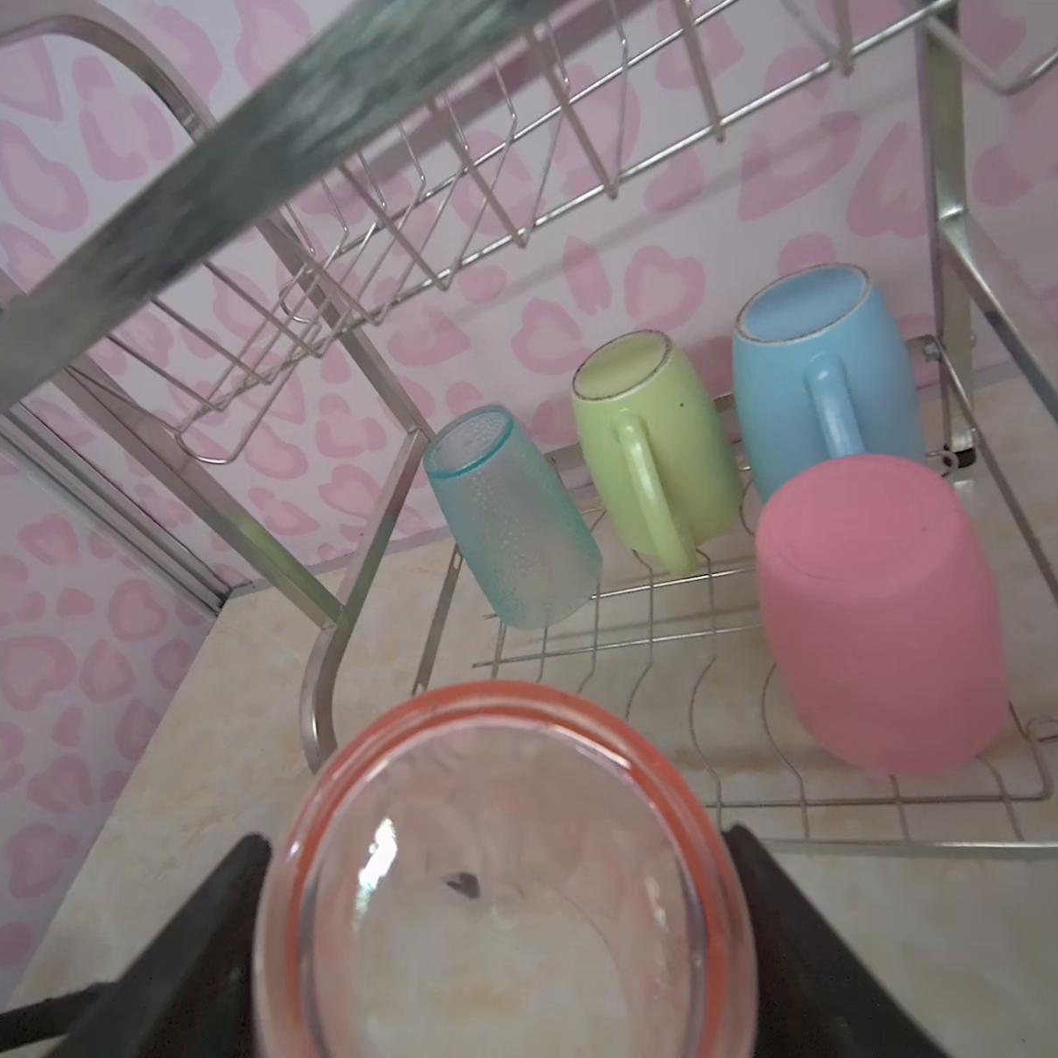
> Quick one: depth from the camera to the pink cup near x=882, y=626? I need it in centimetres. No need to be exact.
It's about 18 cm away.
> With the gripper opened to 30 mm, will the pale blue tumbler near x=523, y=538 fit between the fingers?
Nope
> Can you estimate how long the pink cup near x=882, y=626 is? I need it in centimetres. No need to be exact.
close to 12 cm
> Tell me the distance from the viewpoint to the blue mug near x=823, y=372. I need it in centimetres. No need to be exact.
26 cm, roughly.
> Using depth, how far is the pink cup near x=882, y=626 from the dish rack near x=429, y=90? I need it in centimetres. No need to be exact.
My estimate is 18 cm.
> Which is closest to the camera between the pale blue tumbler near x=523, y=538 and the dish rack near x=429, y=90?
That's the dish rack.
